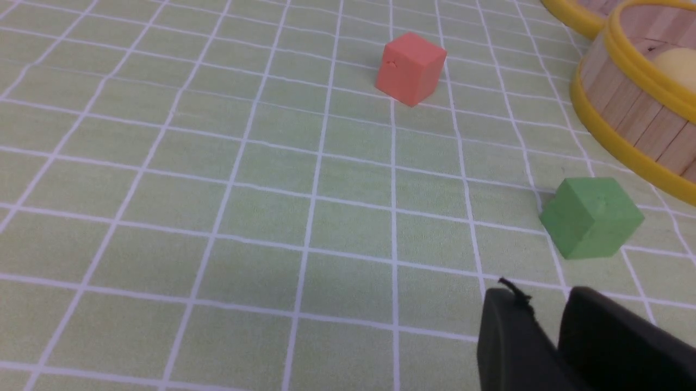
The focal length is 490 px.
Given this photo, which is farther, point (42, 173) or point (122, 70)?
point (122, 70)

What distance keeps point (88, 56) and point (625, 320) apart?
1.132 ft

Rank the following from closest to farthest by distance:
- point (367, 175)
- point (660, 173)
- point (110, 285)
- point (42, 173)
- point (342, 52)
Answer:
point (110, 285) → point (42, 173) → point (367, 175) → point (660, 173) → point (342, 52)

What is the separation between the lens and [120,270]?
0.734 ft

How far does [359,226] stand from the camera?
273 millimetres

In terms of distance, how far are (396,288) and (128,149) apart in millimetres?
166

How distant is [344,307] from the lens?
235mm

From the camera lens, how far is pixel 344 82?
1.213ft

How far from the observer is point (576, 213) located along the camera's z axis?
0.281 metres

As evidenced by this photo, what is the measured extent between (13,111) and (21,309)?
13.4cm

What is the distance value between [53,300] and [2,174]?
85 millimetres

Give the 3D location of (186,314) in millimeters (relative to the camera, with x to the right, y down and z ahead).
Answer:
(-72, 50, 215)

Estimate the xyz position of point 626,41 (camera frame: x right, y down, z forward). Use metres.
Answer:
(0.203, -0.118, 0.364)

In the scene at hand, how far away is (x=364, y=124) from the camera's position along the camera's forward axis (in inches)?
13.34

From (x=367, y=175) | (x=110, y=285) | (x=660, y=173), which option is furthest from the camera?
(x=660, y=173)

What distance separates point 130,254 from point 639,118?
34.2cm

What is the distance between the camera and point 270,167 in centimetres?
28.9

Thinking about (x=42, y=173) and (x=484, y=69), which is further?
(x=484, y=69)

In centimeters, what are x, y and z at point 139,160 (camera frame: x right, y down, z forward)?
(-11.6, -2.3, 27.1)

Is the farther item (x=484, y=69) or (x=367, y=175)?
(x=484, y=69)

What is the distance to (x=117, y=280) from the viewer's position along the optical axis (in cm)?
22.0

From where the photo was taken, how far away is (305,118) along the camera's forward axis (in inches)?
12.98

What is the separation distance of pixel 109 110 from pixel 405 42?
204mm
